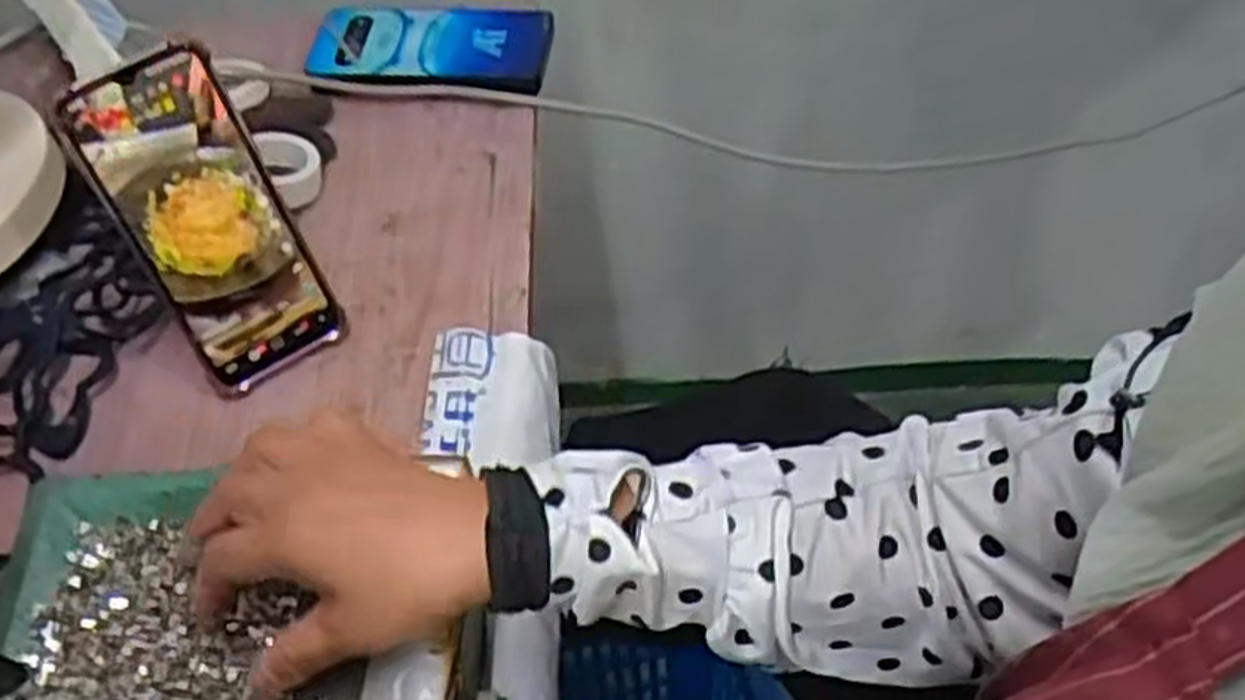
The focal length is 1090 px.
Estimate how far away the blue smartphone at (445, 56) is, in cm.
72.7
